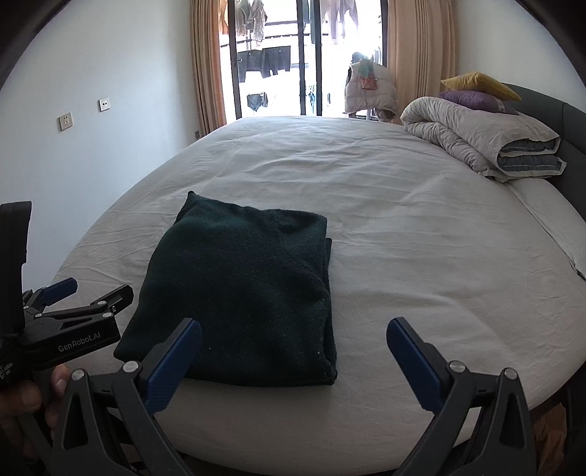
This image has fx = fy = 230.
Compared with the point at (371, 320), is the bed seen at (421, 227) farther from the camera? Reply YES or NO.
YES

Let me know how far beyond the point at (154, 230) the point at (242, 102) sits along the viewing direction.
1906 mm

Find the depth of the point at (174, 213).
429 mm

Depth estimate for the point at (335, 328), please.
243 mm

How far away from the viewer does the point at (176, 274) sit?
239 mm

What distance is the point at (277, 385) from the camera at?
184 mm

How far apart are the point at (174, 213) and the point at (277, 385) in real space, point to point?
397 mm

